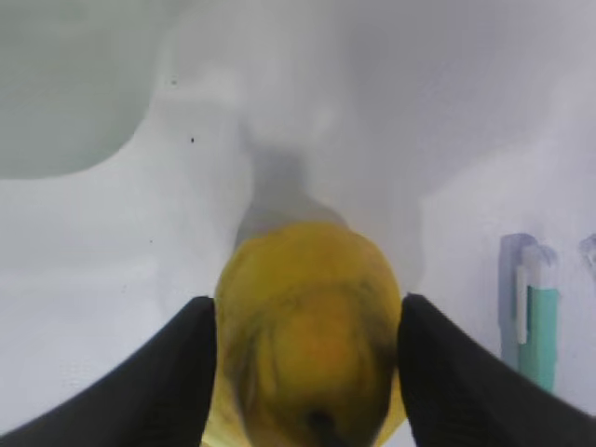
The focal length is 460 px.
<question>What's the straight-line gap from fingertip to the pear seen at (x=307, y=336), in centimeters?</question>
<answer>1.9 centimeters.</answer>
